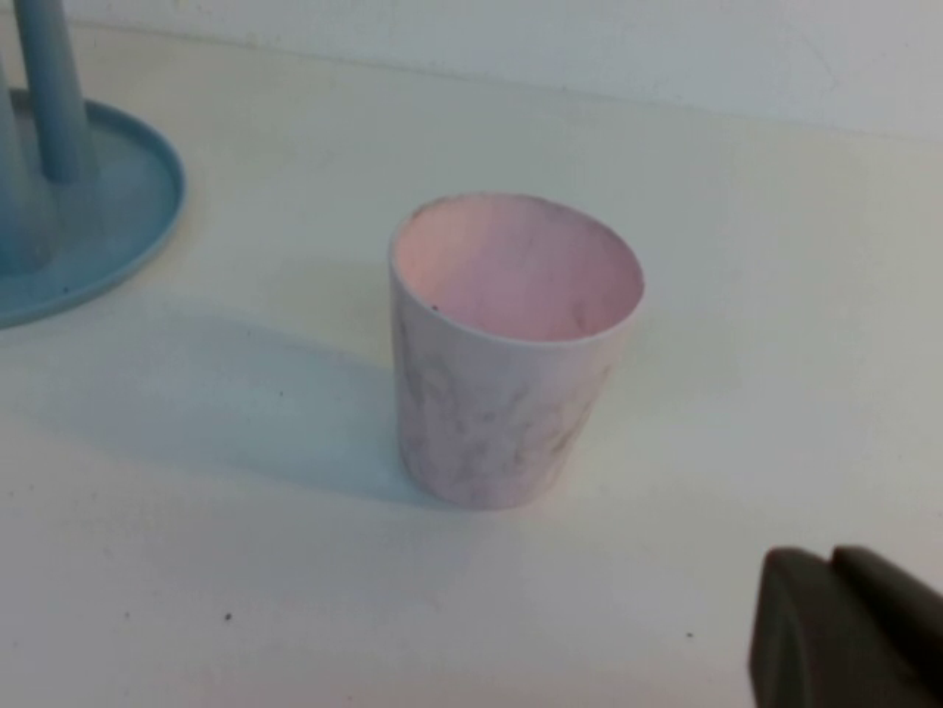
Input: Please tell me the depth of the pink cup at [519, 291] as seen from the camera. Answer in inches. Digits only.
Output: 12.4
Input: In the real world, how wide is the pink cup at [519, 291], in inches? Digits only.
Output: 2.6
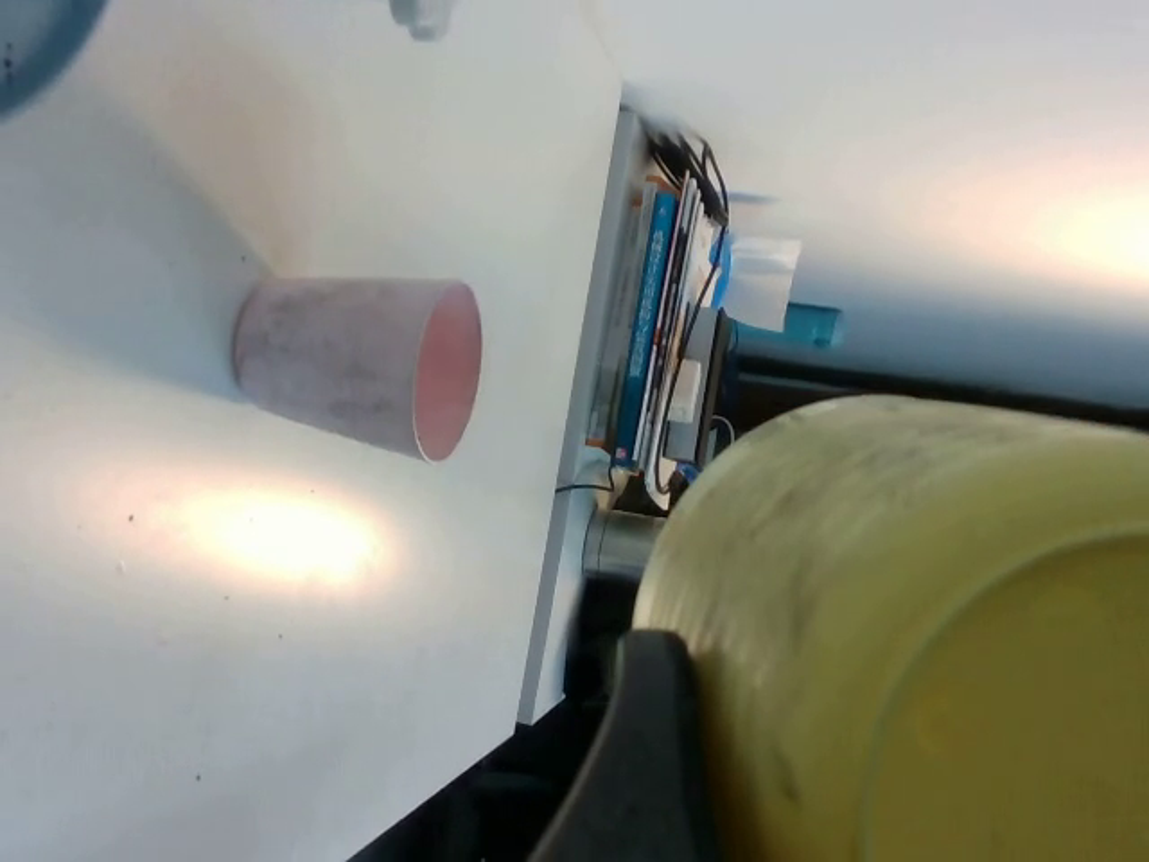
Input: Please tell me the depth of the pink cup at [372, 360] as seen from the camera. Answer in inches. Digits only.
Output: 16.7
